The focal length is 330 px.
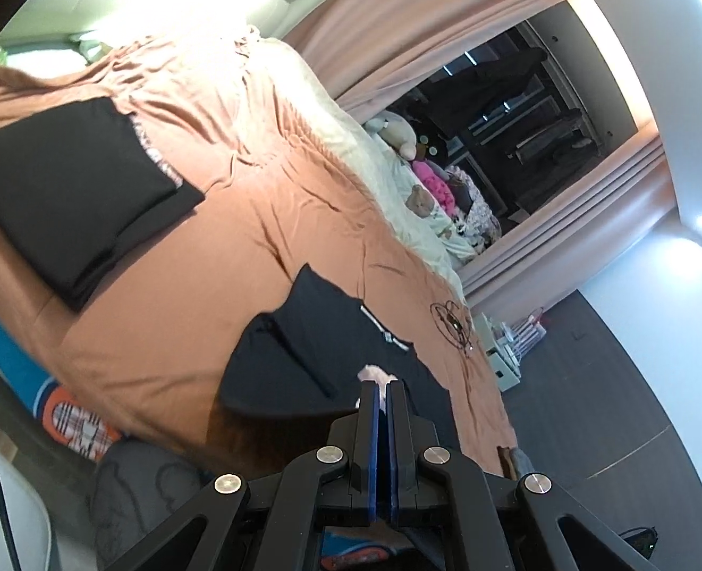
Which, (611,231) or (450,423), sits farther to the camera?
(611,231)

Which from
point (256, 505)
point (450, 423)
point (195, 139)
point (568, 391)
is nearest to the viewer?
point (256, 505)

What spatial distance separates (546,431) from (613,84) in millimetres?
2348

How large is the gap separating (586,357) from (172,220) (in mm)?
2274

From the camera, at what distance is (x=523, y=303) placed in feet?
6.844

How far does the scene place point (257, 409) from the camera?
0.342m

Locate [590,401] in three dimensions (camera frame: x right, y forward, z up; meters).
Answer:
(1.422, 1.487, -0.682)

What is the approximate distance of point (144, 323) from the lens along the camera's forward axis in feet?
0.986

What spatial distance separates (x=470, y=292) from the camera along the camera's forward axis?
2.110 m

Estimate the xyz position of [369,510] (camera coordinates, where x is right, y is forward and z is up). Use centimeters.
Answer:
(0.3, 6.2, -5.1)

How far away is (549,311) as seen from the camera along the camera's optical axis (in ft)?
7.123

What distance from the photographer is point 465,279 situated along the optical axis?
6.728 ft

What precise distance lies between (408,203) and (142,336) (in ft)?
5.986

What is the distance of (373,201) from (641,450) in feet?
6.102

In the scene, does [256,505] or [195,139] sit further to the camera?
[195,139]

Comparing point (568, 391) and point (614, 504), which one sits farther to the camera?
point (568, 391)

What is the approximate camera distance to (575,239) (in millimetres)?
1826

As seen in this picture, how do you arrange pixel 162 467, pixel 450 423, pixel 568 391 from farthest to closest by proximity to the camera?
pixel 568 391
pixel 450 423
pixel 162 467

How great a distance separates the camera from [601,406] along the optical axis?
1.404 metres

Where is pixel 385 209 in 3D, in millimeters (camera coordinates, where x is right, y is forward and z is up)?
(134, 1298, 309)

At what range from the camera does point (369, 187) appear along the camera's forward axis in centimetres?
122.5

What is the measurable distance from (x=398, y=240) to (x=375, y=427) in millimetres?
1273

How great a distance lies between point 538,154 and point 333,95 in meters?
1.484
